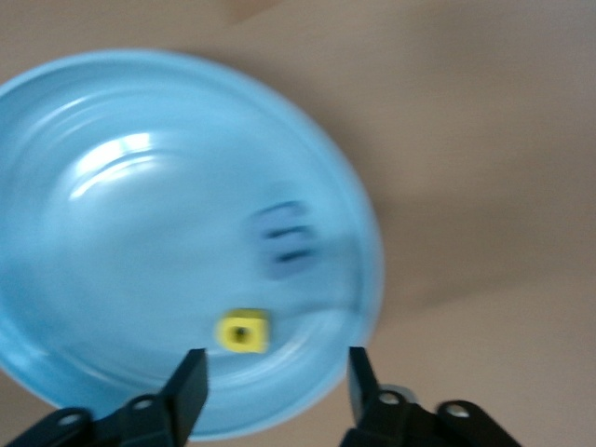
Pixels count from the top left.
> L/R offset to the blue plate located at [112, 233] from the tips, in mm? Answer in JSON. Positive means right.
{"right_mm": -83}
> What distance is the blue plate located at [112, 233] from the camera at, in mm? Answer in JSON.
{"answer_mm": 177}
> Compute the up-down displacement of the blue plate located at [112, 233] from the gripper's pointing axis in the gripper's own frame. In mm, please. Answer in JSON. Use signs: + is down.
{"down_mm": -58}
